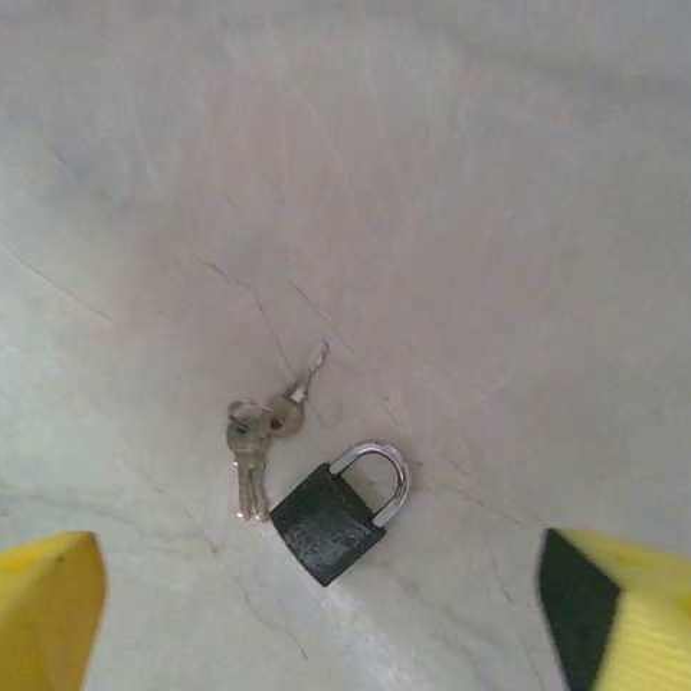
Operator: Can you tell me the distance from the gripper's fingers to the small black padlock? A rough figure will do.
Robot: approximately 10 centimetres
